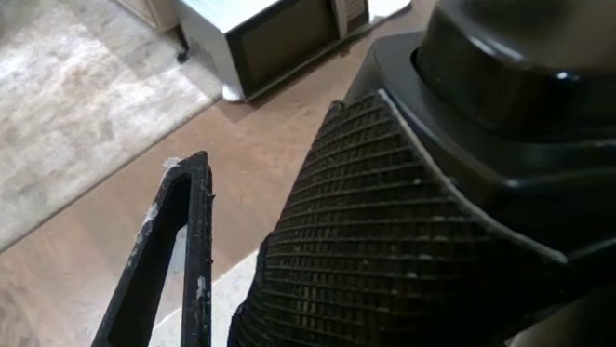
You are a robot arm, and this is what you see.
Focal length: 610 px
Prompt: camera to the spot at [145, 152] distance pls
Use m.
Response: 1.86 m

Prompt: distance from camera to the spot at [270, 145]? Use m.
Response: 1.77 m

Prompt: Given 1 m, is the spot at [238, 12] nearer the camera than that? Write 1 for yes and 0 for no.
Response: 0

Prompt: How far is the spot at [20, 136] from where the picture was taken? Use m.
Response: 2.03 m

